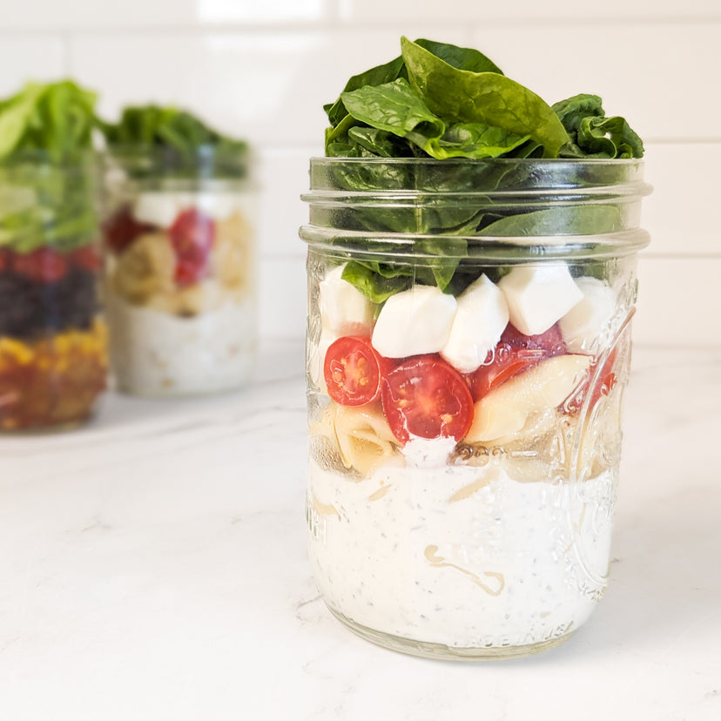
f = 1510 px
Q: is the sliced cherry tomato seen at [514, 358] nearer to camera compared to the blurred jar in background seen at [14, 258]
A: yes
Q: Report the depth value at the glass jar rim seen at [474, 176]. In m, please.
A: 0.370 m or so.
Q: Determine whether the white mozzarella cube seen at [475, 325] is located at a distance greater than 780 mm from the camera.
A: no
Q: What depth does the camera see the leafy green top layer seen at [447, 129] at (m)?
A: Looks like 0.373 m.
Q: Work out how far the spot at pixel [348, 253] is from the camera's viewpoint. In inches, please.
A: The spot at pixel [348, 253] sits about 15.6 in away.
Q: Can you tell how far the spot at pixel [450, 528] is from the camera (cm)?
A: I'd estimate 38.9 cm.
